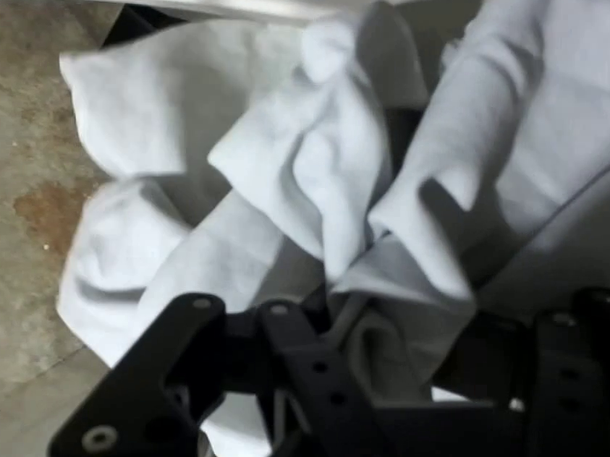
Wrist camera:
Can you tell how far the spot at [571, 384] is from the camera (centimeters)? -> 9 centimeters
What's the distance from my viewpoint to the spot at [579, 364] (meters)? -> 0.10 meters
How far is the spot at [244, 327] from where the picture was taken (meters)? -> 0.12 meters
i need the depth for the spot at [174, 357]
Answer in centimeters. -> 10 centimeters
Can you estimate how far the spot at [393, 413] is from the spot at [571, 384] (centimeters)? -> 3 centimeters
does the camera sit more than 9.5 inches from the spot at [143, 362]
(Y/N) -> N
